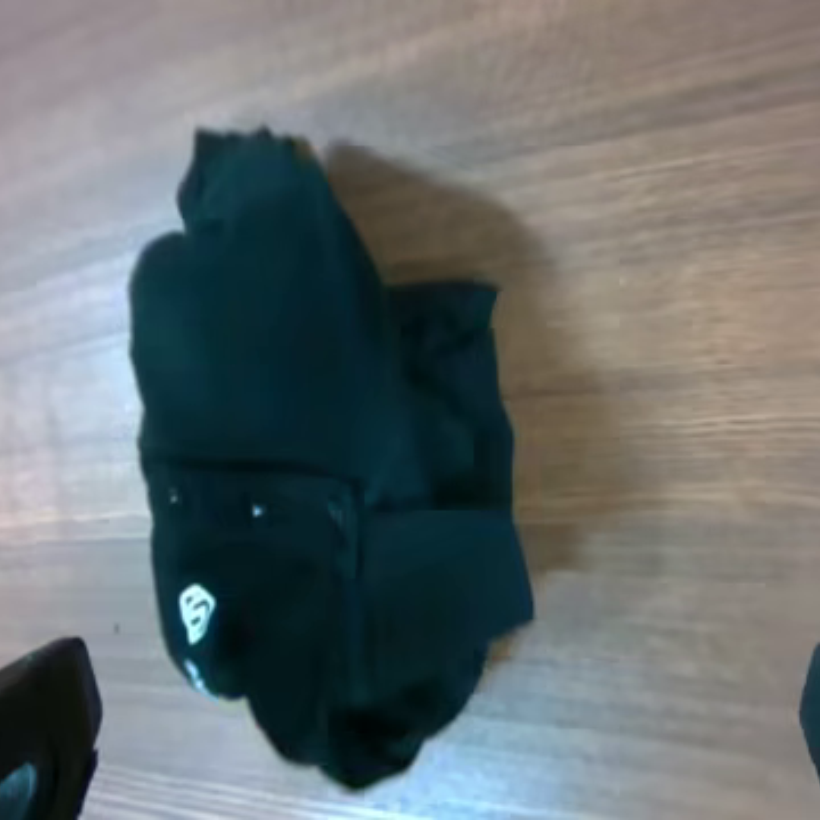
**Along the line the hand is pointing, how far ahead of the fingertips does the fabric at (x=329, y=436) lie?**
0.169 m along the approach axis.

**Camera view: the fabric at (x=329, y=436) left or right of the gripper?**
Should be left.

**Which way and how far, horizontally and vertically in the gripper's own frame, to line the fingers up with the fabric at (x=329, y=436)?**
It's 0.051 m left and 0.051 m down in the gripper's frame.

